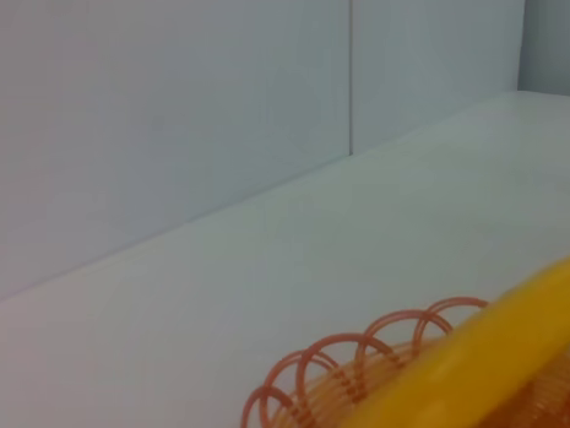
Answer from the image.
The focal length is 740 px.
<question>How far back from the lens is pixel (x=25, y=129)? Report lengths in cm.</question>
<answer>Around 45.8 cm.</answer>
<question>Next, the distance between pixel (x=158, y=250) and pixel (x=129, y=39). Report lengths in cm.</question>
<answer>Around 14.8 cm.</answer>
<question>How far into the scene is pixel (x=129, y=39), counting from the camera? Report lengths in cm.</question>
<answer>Around 49.4 cm.</answer>
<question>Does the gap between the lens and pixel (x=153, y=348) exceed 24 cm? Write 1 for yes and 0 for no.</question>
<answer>1</answer>
